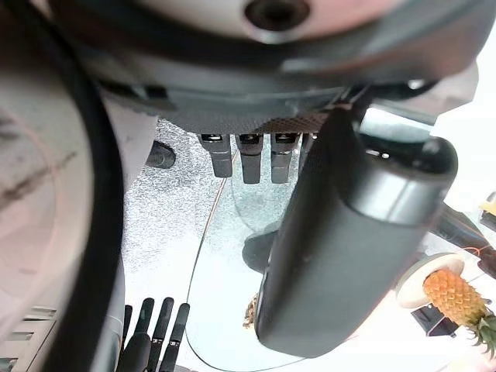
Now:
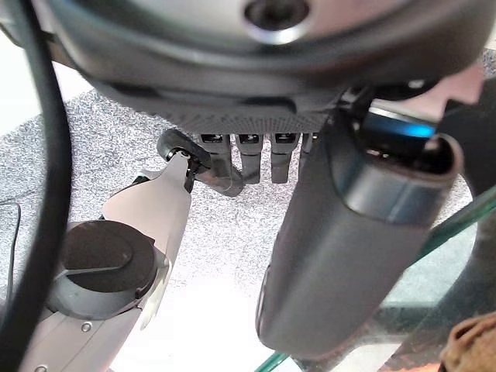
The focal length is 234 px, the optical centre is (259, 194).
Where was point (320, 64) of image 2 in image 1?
on the gripper
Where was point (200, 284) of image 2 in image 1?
[171, 250]
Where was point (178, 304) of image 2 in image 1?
[159, 274]
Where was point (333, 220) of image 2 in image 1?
on the gripper
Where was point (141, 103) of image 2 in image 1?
on the gripper
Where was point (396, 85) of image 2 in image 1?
on the gripper
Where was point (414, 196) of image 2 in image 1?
on the gripper
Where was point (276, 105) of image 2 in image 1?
on the gripper
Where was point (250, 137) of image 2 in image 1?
on the gripper
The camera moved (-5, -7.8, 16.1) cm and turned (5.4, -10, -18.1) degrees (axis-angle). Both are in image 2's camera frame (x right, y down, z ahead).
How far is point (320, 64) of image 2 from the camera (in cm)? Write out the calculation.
Match in image 1: it moves with the camera, so can't triangulate
Depth ≈ 4.8 cm
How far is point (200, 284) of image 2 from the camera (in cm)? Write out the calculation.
Match in image 1: (171, 250)
Lens distortion: small
With the camera's turn undone = (171, 250) rotated by (-5.4, 10, 18.1) degrees = (198, 247)
Shift in y = 247 − 284 = -37 px
Pixels from centre = 247 − 194 = 53 px
Depth = (focal length × move down − pixels from centre × move ahead) / shift = (234 × (-7.8) − 53 × 16.1) / (-37) = (-1825.2 − 853.3) / (-37) = -2678.5 / (-37) = 72.4 cm
